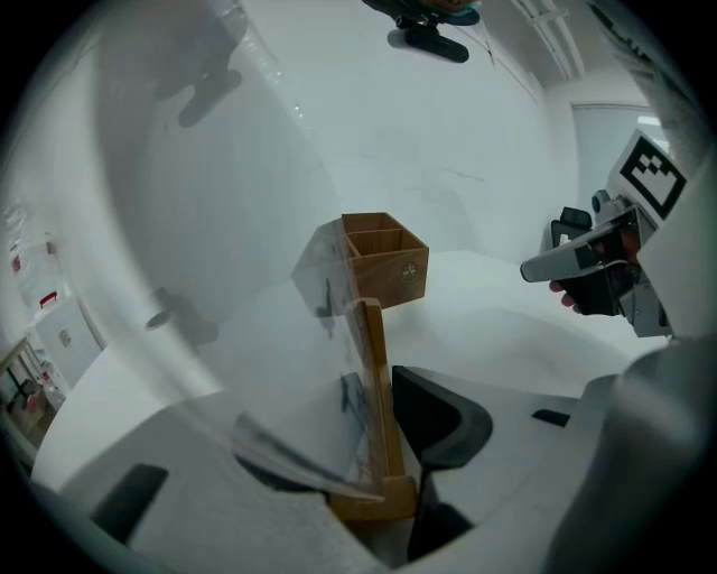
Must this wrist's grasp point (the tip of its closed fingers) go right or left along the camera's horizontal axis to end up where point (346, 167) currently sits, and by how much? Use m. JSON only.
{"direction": "left", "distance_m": 0.047}

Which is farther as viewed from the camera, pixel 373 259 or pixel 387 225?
pixel 387 225

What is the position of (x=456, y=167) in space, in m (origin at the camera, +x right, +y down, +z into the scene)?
(0.457, -0.557, 0.629)

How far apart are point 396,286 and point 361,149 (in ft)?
1.75

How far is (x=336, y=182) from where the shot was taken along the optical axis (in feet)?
1.61

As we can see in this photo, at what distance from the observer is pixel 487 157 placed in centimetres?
67.7

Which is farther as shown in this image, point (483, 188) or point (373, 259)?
point (483, 188)

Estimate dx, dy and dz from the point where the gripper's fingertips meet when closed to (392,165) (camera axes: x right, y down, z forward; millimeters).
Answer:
(116, -496, 423)

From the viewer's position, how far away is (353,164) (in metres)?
0.49

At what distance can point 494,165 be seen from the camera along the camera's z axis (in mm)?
713

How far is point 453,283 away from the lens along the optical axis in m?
0.30

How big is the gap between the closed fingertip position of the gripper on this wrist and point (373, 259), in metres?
0.12

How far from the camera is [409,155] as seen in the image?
539mm

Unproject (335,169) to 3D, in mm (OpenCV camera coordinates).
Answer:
(-74, -374, 476)

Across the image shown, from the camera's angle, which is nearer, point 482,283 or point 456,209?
point 482,283

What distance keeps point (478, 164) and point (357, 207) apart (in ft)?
2.48

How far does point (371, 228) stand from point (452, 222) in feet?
2.11

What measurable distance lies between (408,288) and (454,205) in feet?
2.37

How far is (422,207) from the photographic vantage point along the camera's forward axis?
64.0 centimetres

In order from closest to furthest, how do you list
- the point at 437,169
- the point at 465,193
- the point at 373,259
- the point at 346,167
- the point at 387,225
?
the point at 373,259
the point at 387,225
the point at 346,167
the point at 437,169
the point at 465,193

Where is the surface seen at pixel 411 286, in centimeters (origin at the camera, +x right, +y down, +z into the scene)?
(7.2, 0.0, 22.4)

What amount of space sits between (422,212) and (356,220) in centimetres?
49.9

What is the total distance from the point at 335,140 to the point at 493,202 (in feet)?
3.15

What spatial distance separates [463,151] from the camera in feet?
2.01

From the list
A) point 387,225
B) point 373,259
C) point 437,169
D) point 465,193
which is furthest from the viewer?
point 465,193

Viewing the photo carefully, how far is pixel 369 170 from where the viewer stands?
1.685 feet
